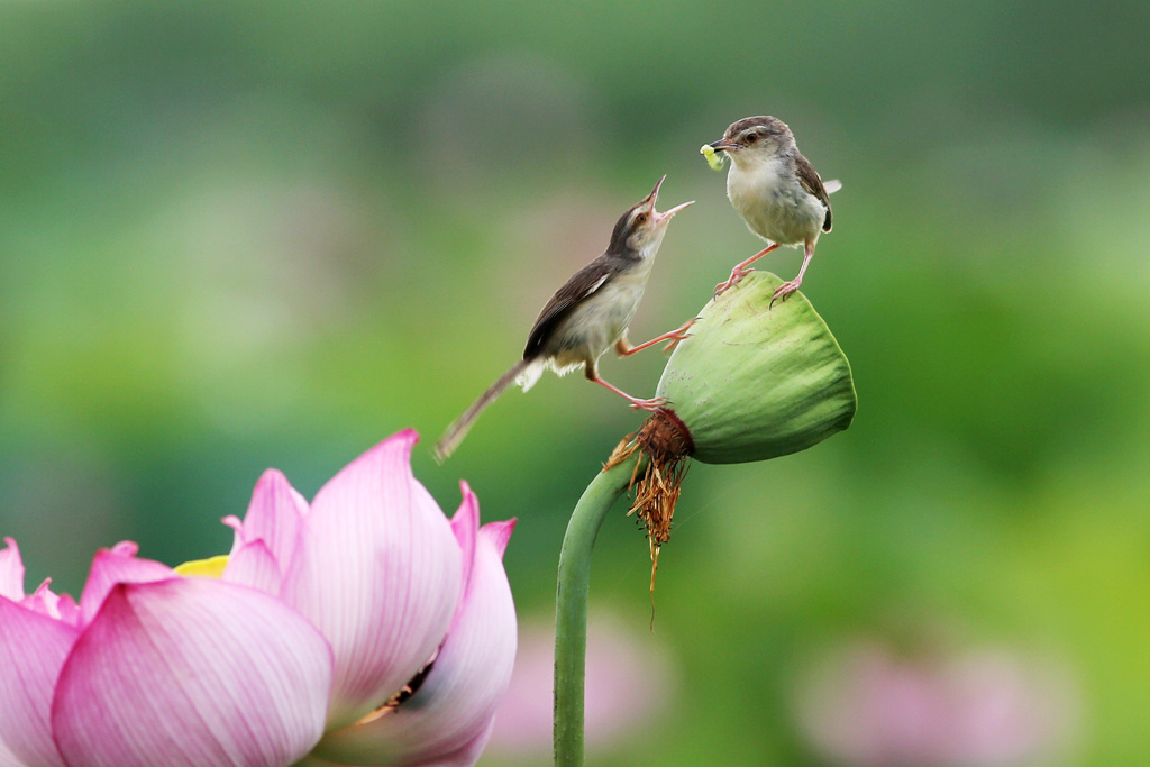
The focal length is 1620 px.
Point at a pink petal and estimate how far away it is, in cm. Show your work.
Position in the image: (376, 575)
Opposite edges: (367, 713), (383, 441)
Span in the image = sqrt((383 - 367)^2 + (713 - 441)^2) = 272 px
Real span: about 9.8 cm
Depth = focal length * real span / span in the image = 1620 * 9.8 / 272 = 58.4 cm
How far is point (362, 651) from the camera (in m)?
0.582
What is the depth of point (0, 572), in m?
0.654
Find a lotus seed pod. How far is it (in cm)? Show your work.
Position in the image: (758, 377)
Opposite edges: (671, 410), (836, 343)
Span in the image = sqrt((836 - 671)^2 + (410 - 343)^2) = 178 px
Real span: about 7.1 cm
Depth = focal length * real span / span in the image = 1620 * 7.1 / 178 = 64.6 cm
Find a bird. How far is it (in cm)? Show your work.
Position in the image: (587, 317)
Opposite edges: (440, 462), (691, 201)
Span in the image = sqrt((691 - 440)^2 + (462 - 201)^2) = 362 px
Real span: about 15.8 cm
Depth = focal length * real span / span in the image = 1620 * 15.8 / 362 = 70.7 cm
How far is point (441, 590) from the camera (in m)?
0.590
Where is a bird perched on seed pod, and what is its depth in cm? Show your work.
Position in the image: (772, 191)
Opposite edges: (751, 117), (797, 288)
Span in the image = sqrt((797 - 751)^2 + (288 - 117)^2) = 177 px
Real span: about 8.1 cm
Depth = focal length * real span / span in the image = 1620 * 8.1 / 177 = 74.1 cm
